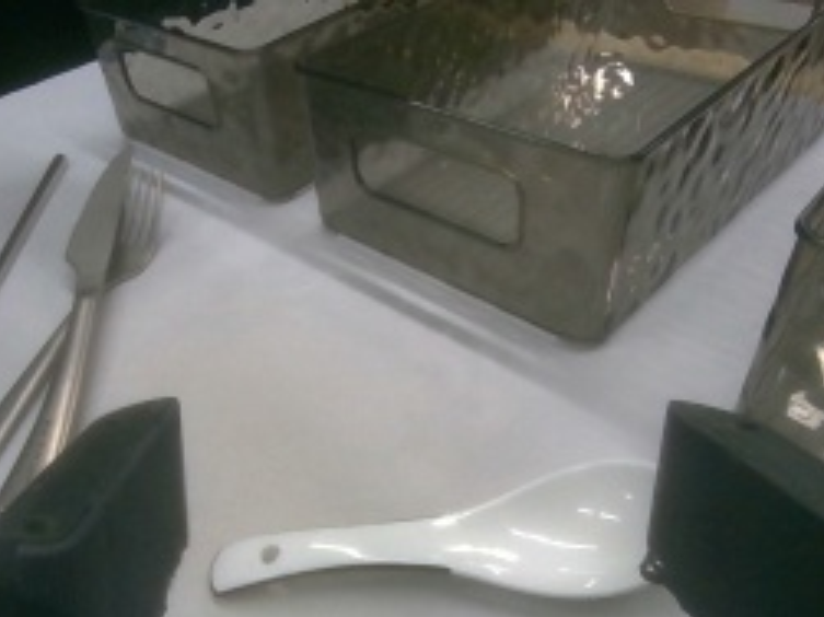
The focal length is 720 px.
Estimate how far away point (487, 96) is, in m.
0.398
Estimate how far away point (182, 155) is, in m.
0.402
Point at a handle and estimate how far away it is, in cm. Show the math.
Pixel: (274, 556)
Endpoints: (216, 566), (437, 540)
Size in the image = sqrt((437 - 216)^2 + (566 - 540)^2) = 223 px
True size: about 6.6 cm
Depth = focal length * true size / size in the image = 720 * 6.6 / 223 = 21.3 cm
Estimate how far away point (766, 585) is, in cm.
7.9
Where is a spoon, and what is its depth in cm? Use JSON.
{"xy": [549, 543], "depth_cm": 21.1}
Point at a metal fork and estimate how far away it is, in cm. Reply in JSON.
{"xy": [136, 244], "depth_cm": 34.7}
